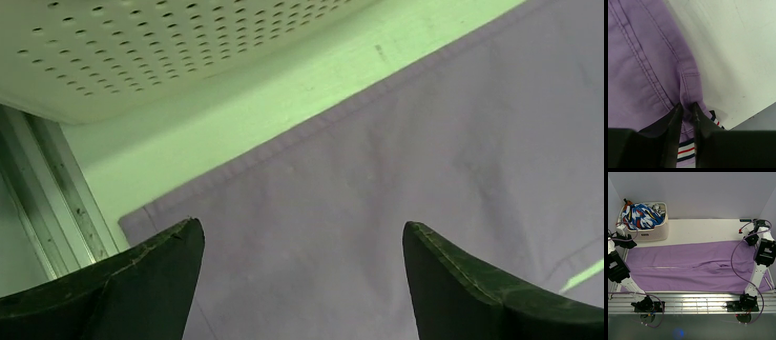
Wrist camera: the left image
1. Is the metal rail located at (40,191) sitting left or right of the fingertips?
left
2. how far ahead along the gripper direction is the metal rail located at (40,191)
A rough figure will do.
8 centimeters
